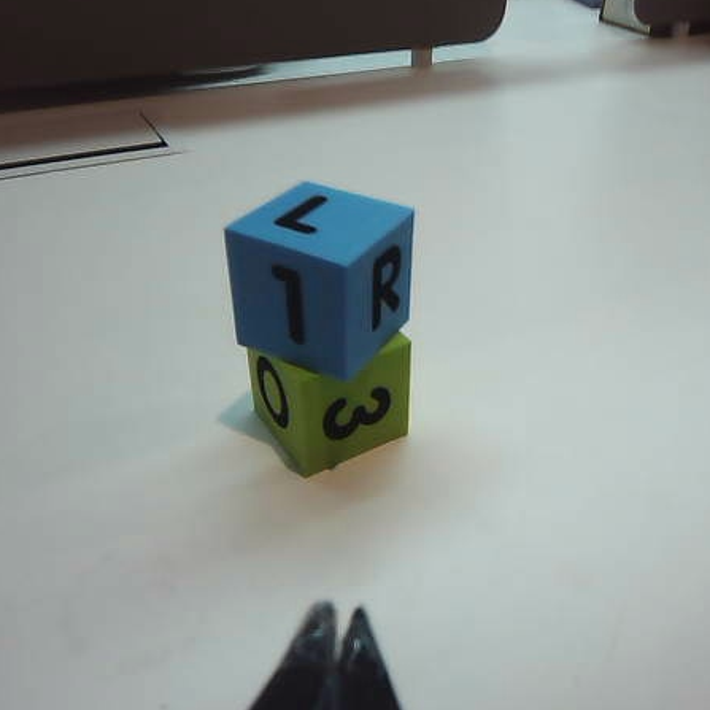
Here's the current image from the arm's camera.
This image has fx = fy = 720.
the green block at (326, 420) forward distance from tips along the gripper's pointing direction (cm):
16.7
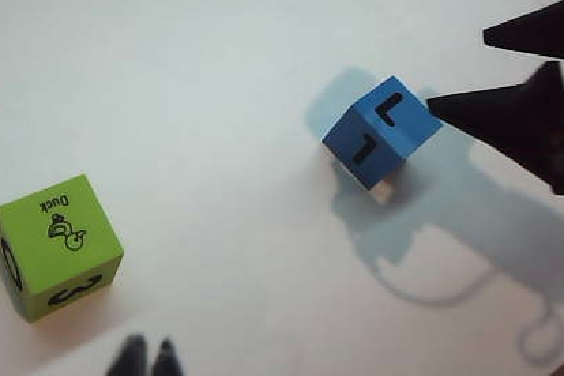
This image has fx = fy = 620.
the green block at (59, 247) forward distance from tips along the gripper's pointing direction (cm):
18.1
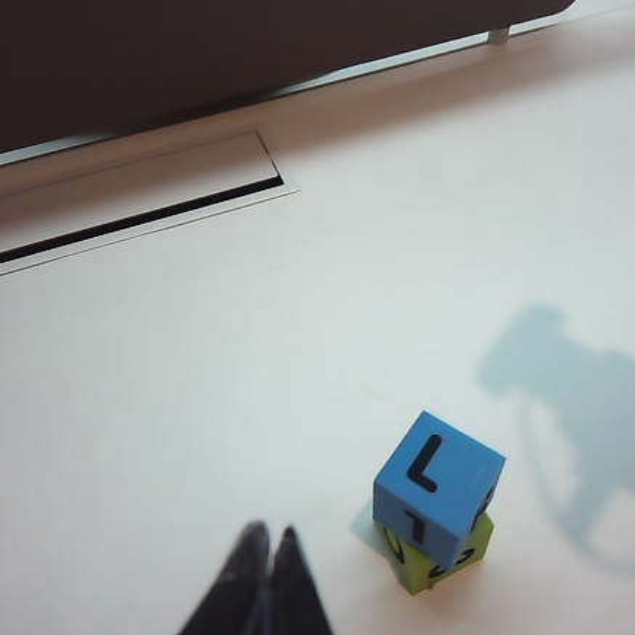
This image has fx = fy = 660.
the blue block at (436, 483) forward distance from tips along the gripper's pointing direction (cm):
18.2
